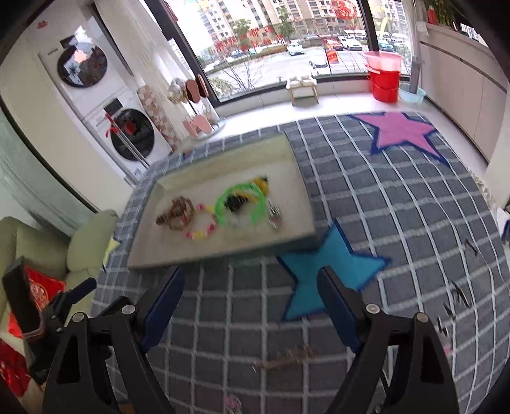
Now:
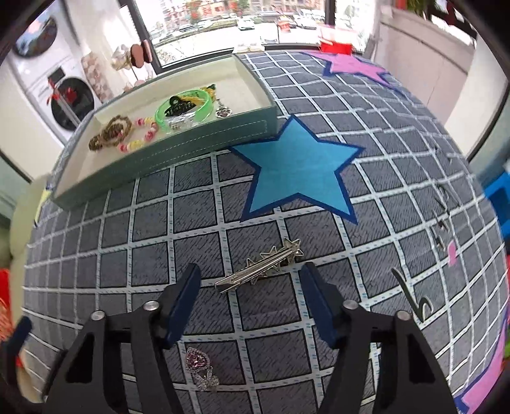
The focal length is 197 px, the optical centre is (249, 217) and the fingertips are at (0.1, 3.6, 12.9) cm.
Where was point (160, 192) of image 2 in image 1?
[221, 287]
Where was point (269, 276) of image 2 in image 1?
[290, 365]
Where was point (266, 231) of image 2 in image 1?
[294, 335]
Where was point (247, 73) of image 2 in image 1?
[297, 168]
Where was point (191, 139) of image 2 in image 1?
[247, 249]
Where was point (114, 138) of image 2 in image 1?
[179, 220]
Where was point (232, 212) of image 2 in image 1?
[273, 315]
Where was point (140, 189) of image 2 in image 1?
[205, 279]
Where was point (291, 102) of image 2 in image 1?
[335, 204]
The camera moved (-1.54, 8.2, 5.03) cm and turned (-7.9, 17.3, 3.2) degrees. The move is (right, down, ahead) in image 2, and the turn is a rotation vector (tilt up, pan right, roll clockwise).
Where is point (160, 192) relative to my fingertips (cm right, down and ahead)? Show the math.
Same point in image 1: (221, 287)
Lens distortion: too large to triangulate
Depth by eye ≈ 16.8 cm
Right of the camera ≈ -8.3 cm
Down from the camera ≈ -2.3 cm
Offset = (right, down, depth) - fingertips = (-8.3, -2.3, 16.8) - (0.1, 3.6, 12.9) = (-8.4, -5.9, 3.9) cm
Would the fingertips close on that exact spot? no
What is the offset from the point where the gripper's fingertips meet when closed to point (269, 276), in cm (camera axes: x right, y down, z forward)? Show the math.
Same point in image 1: (290, 365)
Lens distortion: too large to triangulate
Depth by eye ≈ 12.5 cm
Right of the camera ≈ 1.3 cm
Down from the camera ≈ 3.9 cm
Offset = (right, down, depth) - fingertips = (1.3, 3.9, 12.5) - (0.1, 3.6, 12.9) = (1.2, 0.3, -0.4) cm
Would the fingertips close on that exact spot? yes
